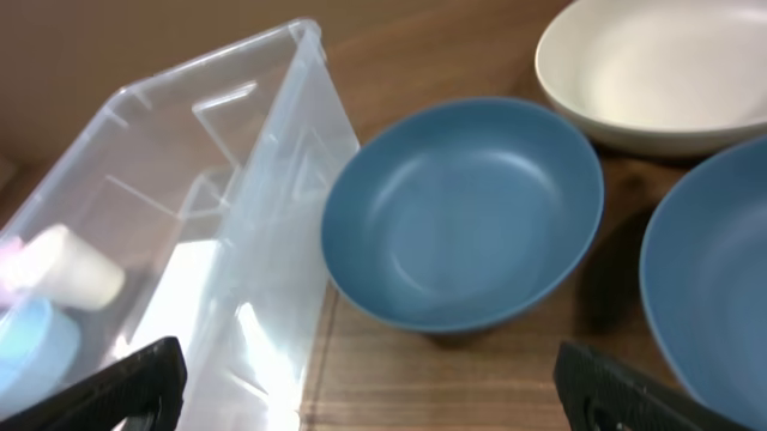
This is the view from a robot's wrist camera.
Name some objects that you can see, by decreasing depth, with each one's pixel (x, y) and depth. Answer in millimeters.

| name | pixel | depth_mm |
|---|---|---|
| clear plastic bin | [207, 180] | 501 |
| white cup | [58, 266] | 375 |
| light blue cup | [38, 343] | 375 |
| white bowl | [670, 78] | 319 |
| blue bowl | [465, 214] | 317 |
| blue bowl | [704, 262] | 226 |

